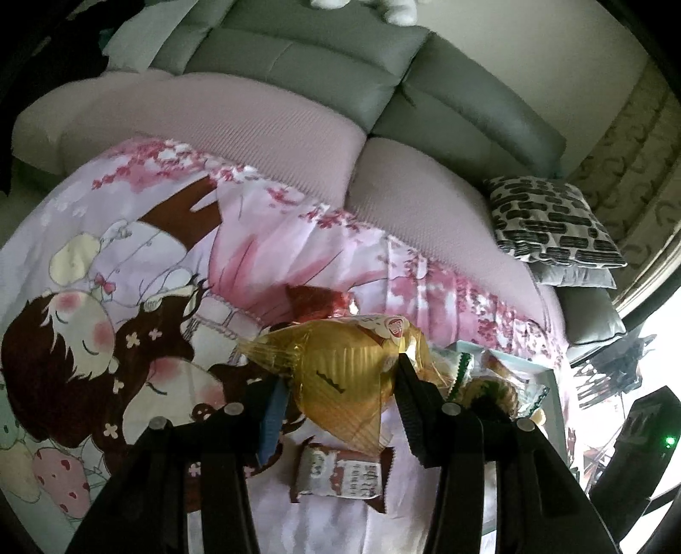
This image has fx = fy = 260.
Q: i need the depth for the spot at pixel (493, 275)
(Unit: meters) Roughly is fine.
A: 0.47
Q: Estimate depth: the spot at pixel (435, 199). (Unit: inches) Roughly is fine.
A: 21
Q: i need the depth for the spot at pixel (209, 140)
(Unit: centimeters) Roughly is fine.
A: 36
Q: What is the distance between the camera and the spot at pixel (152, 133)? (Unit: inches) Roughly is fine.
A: 12
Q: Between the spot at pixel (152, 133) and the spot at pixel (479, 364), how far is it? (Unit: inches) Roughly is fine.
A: 25
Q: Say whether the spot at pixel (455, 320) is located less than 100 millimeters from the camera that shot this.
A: no
